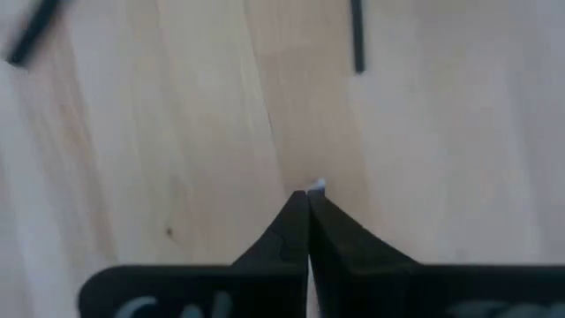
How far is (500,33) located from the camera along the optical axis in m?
0.17

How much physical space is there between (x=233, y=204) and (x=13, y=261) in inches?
4.63

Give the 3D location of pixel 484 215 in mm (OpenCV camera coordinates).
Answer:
(118, 33, 166)

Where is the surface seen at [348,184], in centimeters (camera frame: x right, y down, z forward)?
(3.7, 1.4, 16.0)

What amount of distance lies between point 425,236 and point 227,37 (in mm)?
158

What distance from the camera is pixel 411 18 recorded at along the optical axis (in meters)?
0.16

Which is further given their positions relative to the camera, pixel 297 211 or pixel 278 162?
pixel 278 162

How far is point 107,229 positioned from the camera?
0.15m

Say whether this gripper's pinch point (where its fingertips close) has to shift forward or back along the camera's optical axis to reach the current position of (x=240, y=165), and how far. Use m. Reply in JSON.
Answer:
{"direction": "forward", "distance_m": 0.046}

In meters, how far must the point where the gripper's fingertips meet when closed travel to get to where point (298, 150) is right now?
0.05

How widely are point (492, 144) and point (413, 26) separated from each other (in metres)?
0.08

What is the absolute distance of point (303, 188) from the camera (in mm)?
158

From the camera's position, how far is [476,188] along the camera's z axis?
16.5 cm

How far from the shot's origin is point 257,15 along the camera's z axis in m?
0.16

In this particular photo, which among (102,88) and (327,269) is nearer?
(327,269)

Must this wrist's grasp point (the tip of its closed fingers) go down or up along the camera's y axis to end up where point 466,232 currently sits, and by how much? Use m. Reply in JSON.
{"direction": "down", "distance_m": 0.024}

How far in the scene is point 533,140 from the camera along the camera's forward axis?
168 mm

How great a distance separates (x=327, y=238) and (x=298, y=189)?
8.6 centimetres

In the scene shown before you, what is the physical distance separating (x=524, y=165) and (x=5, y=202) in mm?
290

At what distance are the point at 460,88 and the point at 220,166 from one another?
0.14 meters

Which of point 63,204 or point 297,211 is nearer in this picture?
point 297,211

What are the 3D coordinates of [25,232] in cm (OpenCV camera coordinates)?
(-13.5, 3.8, 14.8)

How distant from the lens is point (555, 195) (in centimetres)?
16.9

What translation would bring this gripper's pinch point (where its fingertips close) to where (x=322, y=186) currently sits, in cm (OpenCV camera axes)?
(1.2, -0.4, 4.9)

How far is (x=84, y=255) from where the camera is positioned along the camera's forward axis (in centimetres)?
15.0
